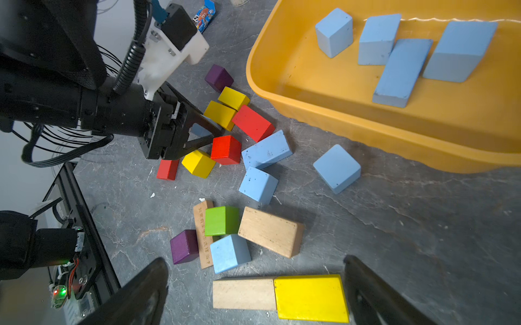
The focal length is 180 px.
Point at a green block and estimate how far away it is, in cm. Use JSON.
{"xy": [221, 224], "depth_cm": 20.5}
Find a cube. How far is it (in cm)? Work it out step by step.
Pixel: (337, 167)
Endpoints: (324, 180), (351, 157)
Span in the image = √((351 − 324)² + (180 − 157)²) = 35 px
Physical span ≈ 3.1 cm
Depth = focal length × physical span / span in the image = 180 × 3.1 / 35 = 15.9 cm
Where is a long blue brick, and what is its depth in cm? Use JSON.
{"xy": [409, 52], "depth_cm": 17.4}
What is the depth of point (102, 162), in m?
0.448
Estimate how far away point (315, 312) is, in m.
0.155
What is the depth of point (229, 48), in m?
0.339
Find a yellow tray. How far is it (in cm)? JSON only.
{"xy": [454, 130], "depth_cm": 15.5}
